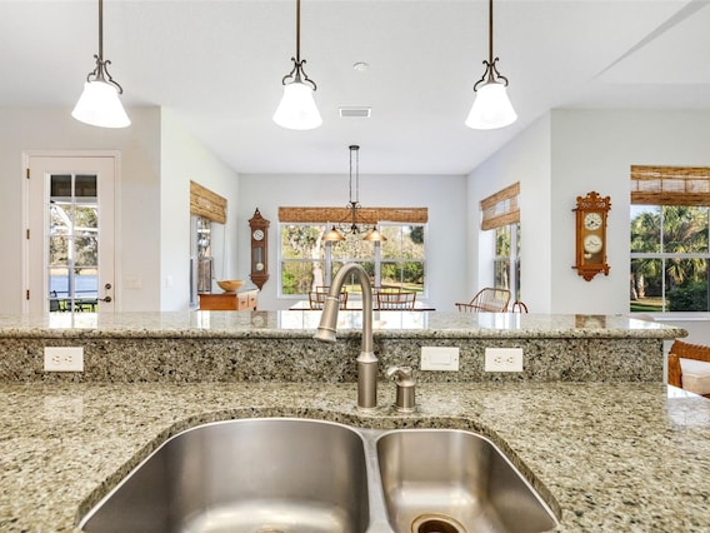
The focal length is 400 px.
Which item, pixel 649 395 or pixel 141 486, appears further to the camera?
pixel 649 395

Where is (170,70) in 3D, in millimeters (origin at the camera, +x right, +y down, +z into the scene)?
(-1264, -1344, 2741)

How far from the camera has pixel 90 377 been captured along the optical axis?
1158mm

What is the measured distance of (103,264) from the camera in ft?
11.4

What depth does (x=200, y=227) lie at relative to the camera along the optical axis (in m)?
4.76

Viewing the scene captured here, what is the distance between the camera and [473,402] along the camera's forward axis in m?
1.01

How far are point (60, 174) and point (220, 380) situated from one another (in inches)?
135

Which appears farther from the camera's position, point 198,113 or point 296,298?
point 296,298

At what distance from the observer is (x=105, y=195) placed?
11.4ft

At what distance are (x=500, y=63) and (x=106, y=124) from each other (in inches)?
92.5

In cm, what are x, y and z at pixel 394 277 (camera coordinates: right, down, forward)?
(61, 16, 606)

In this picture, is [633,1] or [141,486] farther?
[633,1]

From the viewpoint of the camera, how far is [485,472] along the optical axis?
0.87 meters

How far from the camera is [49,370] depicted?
3.81 ft

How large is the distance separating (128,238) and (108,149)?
79 cm

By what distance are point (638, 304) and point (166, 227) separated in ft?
14.4

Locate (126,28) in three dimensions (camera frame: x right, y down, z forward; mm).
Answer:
(-1286, -1344, 2257)

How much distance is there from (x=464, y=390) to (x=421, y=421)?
0.22 metres

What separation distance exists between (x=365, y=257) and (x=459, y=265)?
1.43 m

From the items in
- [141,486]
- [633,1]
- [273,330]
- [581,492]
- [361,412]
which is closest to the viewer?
[581,492]

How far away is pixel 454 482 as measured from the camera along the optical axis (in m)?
0.92

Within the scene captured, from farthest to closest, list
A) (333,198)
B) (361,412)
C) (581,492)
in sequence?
(333,198) > (361,412) > (581,492)

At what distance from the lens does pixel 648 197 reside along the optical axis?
3.46 meters
